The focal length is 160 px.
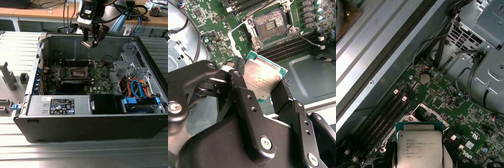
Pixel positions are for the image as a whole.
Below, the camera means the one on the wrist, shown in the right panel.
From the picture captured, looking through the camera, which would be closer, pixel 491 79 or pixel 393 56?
pixel 393 56

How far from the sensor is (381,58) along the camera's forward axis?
0.574ft

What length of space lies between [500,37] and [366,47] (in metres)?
0.251

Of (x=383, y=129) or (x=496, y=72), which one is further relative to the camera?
(x=383, y=129)

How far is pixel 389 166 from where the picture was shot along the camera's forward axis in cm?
10.1

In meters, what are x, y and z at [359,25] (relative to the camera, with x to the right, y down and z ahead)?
(-0.131, -0.127, 0.341)

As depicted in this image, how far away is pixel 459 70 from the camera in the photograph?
0.340m

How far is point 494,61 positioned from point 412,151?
6.99 inches

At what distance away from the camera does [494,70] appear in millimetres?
242

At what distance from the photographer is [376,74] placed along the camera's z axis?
0.173 metres

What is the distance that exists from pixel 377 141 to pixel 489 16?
290 millimetres

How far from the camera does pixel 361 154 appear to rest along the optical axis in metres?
0.308

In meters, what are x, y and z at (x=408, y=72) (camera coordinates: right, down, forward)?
(-0.022, -0.024, 0.324)

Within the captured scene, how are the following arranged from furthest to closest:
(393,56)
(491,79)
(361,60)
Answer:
(361,60) > (491,79) > (393,56)

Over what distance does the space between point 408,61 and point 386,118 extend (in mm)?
118

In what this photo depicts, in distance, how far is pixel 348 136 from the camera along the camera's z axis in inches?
12.22

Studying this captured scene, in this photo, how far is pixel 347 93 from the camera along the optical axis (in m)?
0.170

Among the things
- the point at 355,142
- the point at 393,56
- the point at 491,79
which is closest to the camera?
the point at 393,56

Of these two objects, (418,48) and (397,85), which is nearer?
(418,48)

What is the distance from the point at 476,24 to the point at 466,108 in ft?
0.508

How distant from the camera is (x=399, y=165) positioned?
0.473 feet

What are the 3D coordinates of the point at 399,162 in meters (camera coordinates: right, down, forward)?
(-0.018, 0.071, 0.144)

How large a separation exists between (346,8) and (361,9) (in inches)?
1.19
